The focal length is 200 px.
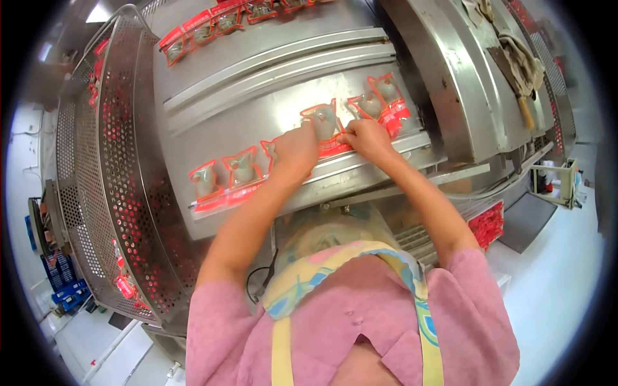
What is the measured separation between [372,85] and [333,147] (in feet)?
0.567

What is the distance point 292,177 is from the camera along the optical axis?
1.018 ft

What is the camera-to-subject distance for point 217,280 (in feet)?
0.714

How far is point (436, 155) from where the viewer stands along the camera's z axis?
1.401ft

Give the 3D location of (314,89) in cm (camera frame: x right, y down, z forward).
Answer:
(1.0, -22.4, 41.4)

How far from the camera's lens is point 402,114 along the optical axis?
0.365 metres

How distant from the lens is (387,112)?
1.152 feet

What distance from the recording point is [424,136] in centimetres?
39.7

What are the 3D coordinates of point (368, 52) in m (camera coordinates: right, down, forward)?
(0.134, -0.311, 0.363)

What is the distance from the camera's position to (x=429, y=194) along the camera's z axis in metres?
0.292

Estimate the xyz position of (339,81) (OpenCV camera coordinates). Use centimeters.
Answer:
(6.8, -24.6, 40.8)

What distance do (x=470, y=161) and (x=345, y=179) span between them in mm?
283

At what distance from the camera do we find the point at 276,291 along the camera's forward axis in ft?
0.823

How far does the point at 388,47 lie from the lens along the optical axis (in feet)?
1.184
